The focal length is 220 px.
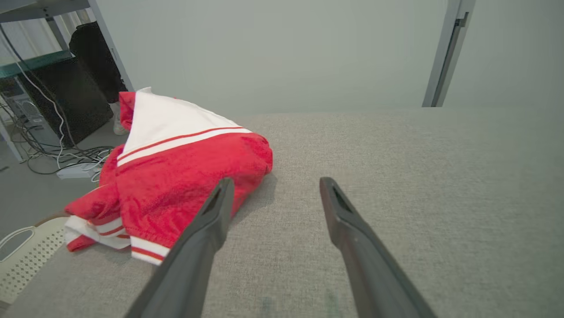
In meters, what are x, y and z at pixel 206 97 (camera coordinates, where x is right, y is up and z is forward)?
(-0.244, 0.185, 0.726)

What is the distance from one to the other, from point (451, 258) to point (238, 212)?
0.19m

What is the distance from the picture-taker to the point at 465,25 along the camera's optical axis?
0.52m

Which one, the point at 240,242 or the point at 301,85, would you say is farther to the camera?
the point at 301,85

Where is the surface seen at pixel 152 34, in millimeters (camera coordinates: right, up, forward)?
(-375, 348, 626)

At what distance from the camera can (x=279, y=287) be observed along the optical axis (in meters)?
0.17

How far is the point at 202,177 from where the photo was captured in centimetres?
18.6

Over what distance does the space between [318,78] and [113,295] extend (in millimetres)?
631

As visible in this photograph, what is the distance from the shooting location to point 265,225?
20.9 cm

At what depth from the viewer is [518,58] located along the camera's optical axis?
0.54 meters

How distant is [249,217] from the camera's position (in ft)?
0.72

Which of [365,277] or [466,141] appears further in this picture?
[466,141]

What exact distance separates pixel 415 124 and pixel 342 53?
350 millimetres

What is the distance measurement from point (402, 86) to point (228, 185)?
682 millimetres

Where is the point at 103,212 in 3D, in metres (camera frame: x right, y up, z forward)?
(-0.141, -0.047, 0.170)

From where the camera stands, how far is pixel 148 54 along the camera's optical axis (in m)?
0.67

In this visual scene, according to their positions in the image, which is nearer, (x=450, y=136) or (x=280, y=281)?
(x=280, y=281)

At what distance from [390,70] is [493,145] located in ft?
1.33

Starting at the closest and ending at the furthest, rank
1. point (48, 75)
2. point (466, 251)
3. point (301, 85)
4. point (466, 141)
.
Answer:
point (466, 251), point (466, 141), point (301, 85), point (48, 75)

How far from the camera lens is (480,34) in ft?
1.72

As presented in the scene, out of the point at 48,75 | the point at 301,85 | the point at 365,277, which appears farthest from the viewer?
the point at 48,75

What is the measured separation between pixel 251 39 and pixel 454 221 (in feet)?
1.99

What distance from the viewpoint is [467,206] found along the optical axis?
0.20 m
